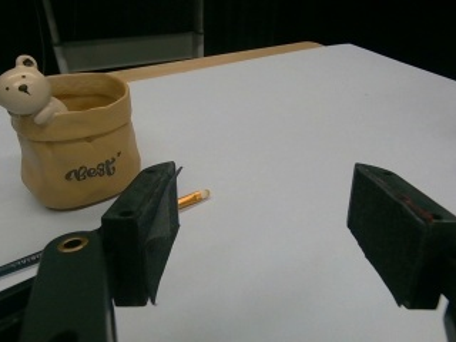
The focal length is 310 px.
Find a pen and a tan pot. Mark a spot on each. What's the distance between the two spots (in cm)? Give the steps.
Pen: pixel (193, 198), depth ≈ 24.2 cm
Tan pot: pixel (79, 150), depth ≈ 20.3 cm
Gap across the image ≈ 7.8 cm
Depth gap = 24.2 - 20.3 = 3.9 cm
Total distance = sqrt(gap across the image^2 + depth gap^2) = sqrt(7.8^2 + 3.9^2) = 8.7 cm
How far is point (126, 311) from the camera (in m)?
0.170
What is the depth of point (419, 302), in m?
0.073
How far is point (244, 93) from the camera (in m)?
0.417
